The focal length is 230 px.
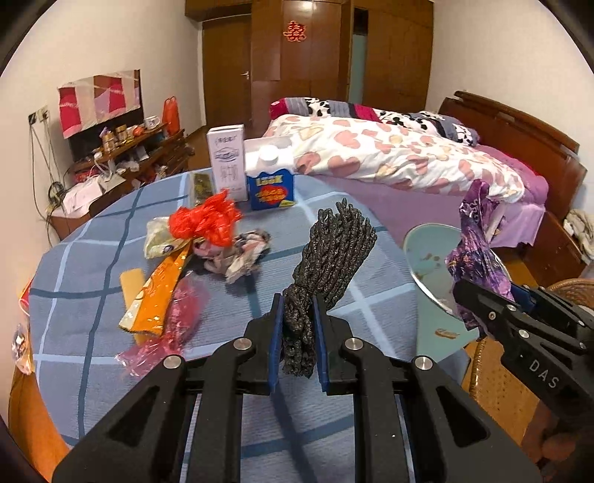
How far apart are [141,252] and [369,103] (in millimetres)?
3575

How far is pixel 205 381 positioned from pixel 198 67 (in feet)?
14.144

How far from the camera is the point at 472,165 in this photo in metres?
0.787

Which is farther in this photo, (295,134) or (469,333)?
(295,134)

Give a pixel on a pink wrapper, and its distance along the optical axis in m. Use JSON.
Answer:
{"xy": [174, 316], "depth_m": 0.182}

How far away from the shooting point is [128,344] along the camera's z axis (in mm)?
178

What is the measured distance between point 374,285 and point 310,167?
0.619 m

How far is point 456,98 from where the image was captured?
1918mm

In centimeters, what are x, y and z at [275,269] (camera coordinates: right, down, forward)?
(-2.6, 3.0, 27.1)

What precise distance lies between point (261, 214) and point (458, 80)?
11.058 ft

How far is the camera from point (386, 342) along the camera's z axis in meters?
0.190

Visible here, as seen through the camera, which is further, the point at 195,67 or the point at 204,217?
the point at 195,67

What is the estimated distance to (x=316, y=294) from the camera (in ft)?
0.419

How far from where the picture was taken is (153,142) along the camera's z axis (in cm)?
148.2

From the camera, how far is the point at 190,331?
20.3 cm

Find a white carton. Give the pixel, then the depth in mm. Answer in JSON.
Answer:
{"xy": [227, 160], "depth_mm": 335}

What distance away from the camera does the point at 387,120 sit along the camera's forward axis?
4.723 ft

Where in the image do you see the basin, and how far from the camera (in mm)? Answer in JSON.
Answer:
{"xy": [423, 256], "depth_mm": 406}

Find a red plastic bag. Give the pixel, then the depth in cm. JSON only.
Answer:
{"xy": [205, 223], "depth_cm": 24.1}

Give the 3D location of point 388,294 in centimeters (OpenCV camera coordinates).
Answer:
(10.0, 5.5, 23.4)

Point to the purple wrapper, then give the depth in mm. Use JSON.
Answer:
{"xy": [475, 245], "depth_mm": 131}

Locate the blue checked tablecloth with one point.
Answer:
(92, 268)
